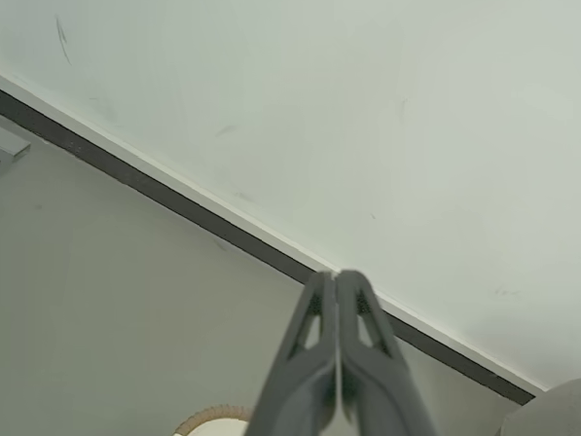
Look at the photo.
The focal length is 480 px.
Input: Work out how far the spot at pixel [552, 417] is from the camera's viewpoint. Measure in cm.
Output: Roughly 62.4 cm.
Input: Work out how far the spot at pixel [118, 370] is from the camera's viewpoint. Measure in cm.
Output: Roughly 58.9 cm.
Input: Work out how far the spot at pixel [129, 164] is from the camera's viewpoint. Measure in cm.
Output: Roughly 80.1 cm.
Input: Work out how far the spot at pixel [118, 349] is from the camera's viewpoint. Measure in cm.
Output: Roughly 61.0 cm.
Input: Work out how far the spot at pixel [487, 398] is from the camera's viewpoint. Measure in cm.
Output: Roughly 91.5 cm.
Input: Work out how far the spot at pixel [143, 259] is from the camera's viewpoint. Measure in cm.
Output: Roughly 73.6 cm.
